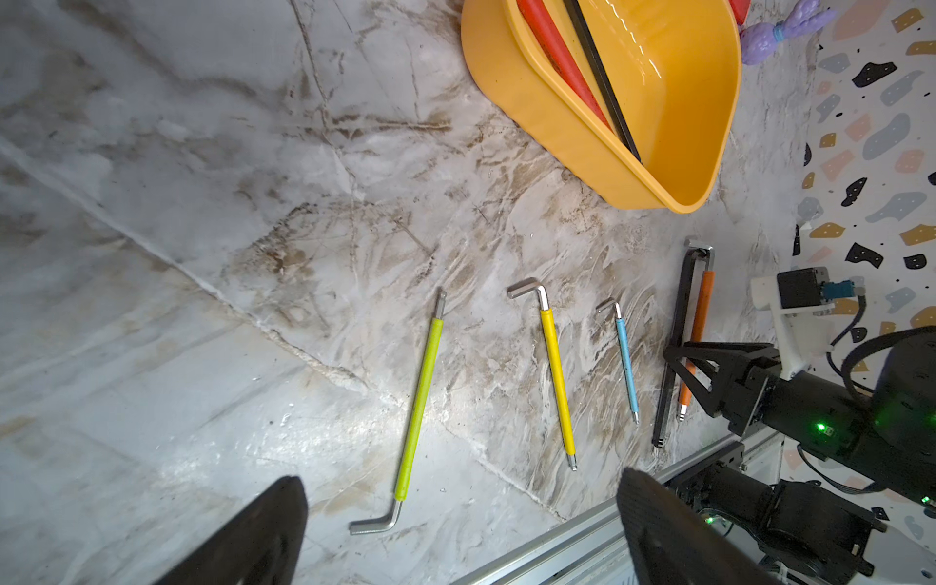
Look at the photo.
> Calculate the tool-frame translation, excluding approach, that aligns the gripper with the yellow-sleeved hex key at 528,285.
Right by 5 cm and down by 2 cm.
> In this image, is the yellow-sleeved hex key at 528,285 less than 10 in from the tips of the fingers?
yep
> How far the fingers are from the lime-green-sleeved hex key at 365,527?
17 cm.
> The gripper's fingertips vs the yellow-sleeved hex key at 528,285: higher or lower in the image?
Lower.
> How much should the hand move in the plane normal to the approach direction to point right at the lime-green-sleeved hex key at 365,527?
Left by 7 cm and down by 14 cm.
